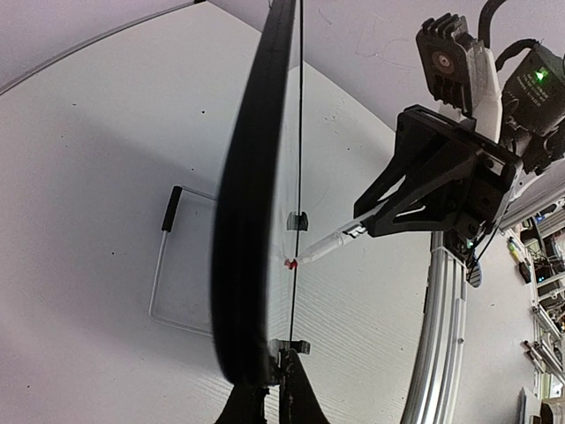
depth of the spot at pixel (155,296): 275 mm
the spot at pixel (438,345) distance from the spot at pixel (155,296): 419 mm
the spot at pixel (391,310) depth value: 400 mm
